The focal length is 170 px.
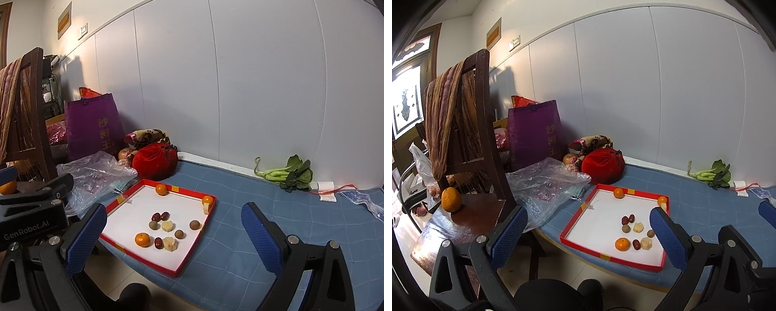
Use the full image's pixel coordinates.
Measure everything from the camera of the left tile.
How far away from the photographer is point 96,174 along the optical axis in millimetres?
523

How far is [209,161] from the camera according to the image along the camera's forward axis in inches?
27.13

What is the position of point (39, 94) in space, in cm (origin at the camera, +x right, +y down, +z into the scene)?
(-47.6, -20.0, 34.6)

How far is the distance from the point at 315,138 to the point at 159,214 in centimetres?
55.1

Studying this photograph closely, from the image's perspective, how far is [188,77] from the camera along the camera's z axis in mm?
611

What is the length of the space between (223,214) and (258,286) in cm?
23.2

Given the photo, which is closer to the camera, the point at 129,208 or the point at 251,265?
the point at 251,265

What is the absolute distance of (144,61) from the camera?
67.3 cm

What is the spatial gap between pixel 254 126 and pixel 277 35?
33.6 cm

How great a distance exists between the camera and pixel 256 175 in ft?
1.948

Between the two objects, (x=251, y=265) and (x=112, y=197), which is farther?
(x=112, y=197)

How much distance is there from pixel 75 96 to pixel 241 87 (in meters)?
1.333

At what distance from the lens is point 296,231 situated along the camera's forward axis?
13.77 inches

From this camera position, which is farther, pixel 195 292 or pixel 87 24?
pixel 87 24

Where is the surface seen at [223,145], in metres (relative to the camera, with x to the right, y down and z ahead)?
(0.124, -0.042, 0.662)

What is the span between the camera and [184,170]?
0.647 m

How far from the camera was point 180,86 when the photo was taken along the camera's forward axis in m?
0.645
